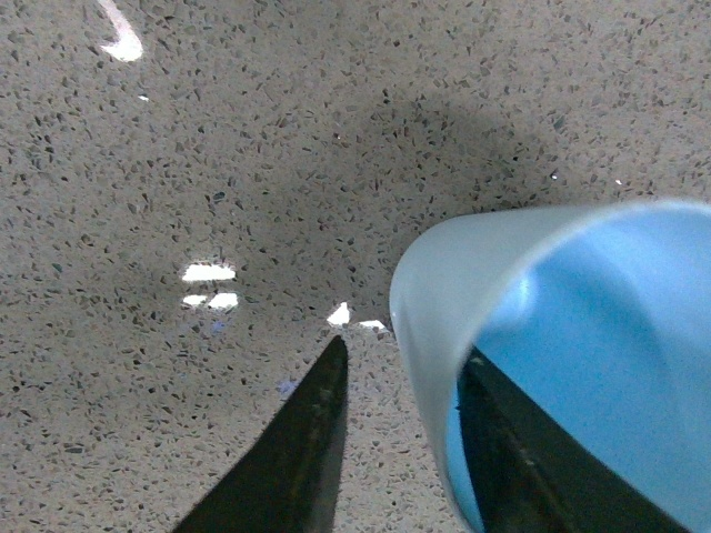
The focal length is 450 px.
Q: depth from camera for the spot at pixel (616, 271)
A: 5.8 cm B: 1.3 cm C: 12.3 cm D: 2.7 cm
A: C: 12.3 cm
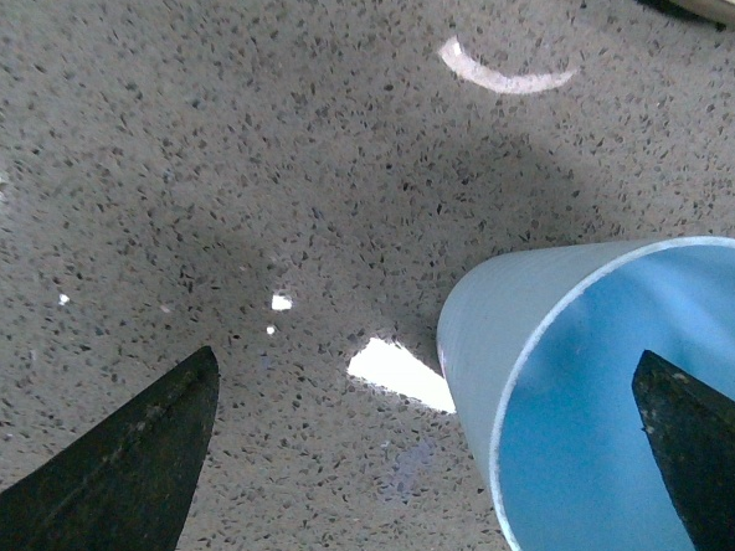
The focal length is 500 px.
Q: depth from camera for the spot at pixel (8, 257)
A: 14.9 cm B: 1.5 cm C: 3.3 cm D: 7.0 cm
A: A: 14.9 cm
